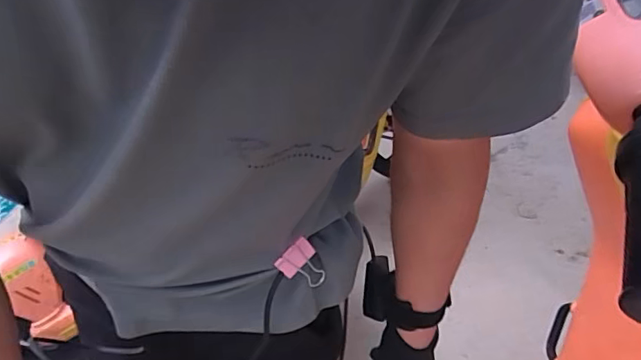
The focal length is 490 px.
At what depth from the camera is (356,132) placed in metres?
0.286

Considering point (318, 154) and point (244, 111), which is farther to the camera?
point (318, 154)

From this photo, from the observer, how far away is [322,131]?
10.73 inches

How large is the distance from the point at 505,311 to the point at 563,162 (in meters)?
0.639

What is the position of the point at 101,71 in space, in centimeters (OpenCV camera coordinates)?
(-10.0, -5.0, 22.3)

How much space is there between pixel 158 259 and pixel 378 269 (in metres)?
0.287

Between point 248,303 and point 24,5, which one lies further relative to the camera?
point 248,303

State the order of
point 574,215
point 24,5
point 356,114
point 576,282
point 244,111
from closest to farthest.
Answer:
1. point 24,5
2. point 244,111
3. point 356,114
4. point 576,282
5. point 574,215

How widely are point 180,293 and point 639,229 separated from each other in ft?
1.102

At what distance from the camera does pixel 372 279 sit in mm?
570

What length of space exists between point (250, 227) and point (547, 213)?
1.513m

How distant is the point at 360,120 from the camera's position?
27.7cm

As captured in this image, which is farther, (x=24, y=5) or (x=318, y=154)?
(x=318, y=154)

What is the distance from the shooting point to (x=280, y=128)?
0.258m

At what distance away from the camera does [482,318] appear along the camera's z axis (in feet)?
4.515

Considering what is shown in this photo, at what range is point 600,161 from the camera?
0.621 metres

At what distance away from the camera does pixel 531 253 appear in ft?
4.979

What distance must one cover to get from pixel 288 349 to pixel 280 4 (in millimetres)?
360

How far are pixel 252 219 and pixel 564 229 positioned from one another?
1487mm

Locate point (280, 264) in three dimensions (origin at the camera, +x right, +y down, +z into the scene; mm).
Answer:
(-33, 69, 395)

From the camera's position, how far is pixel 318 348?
515mm

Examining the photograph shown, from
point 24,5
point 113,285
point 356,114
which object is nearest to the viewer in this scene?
point 24,5

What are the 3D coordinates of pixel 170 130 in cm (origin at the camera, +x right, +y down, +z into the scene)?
(-7.3, -2.4, 23.7)
